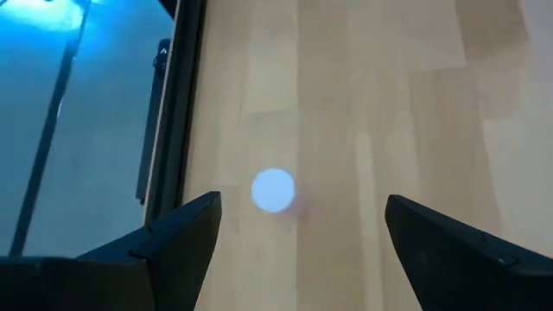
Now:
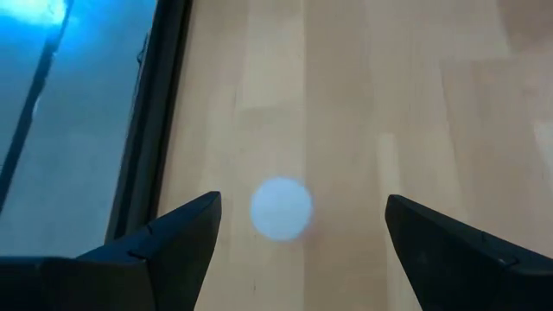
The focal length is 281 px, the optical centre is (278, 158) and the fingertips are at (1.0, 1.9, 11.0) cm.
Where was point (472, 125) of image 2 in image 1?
[431, 126]
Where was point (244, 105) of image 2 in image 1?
[249, 108]
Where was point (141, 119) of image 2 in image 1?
[167, 122]
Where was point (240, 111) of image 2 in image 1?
[245, 114]
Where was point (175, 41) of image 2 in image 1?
[192, 53]
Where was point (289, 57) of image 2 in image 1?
[285, 67]
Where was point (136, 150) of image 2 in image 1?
[165, 148]
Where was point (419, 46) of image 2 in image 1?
[391, 57]
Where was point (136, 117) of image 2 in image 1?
[164, 120]
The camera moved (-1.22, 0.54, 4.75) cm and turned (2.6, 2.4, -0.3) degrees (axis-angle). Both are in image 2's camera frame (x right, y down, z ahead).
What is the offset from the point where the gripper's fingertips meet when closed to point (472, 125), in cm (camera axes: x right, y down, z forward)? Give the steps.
Same point in image 1: (431, 126)
Lens distortion: small
With the camera's turn undone = (431, 126) rotated by (-2.6, -2.4, 0.3) degrees = (416, 140)
Parallax in x = 416 - 472 = -56 px
Pixels from centre = 416 - 278 = 138 px
Depth = (focal length * move right - pixels from centre * move ahead) / parallax = (281 * (-1.22) - 138 * 4.75) / (-56) = (-342.82 - 655.5) / (-56) = -998.32 / (-56) = 17.8 cm
Right of the camera = (x - centre x) * depth / focal length = (472 - 278) * 17.8 / 281 = 12.3 cm
Down from the camera = (y - centre y) * depth / focal length = (125 - 158) * 17.8 / 281 = -2.1 cm
Offset = (right, down, depth) - fingertips = (12.3, -2.1, 17.8) - (1.0, 1.9, 11.0) = (11.3, -4.0, 6.8) cm
Between the fingers? no
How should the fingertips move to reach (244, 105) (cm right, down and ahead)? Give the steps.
Same point in image 1: (249, 108)
Lens distortion: small
With the camera's turn undone = (249, 108) rotated by (-2.6, -2.4, 0.3) degrees = (238, 121)
Parallax in y = 121 - 105 = 16 px
Pixels from centre = 121 - 158 = -37 px
Depth = (focal length * move down - pixels from centre * move ahead) / parallax = (281 * 0.54 - (-37) * 4.75) / 16 = (151.74 - (-175.75)) / 16 = 327.49 / 16 = 20.5 cm
Right of the camera = (x - centre x) * depth / focal length = (244 - 278) * 20.5 / 281 = -2.5 cm
Down from the camera = (y - centre y) * depth / focal length = (105 - 158) * 20.5 / 281 = -3.9 cm
Offset = (right, down, depth) - fingertips = (-2.5, -3.9, 20.5) - (1.0, 1.9, 11.0) = (-3.5, -5.8, 9.5) cm
Between the fingers? no
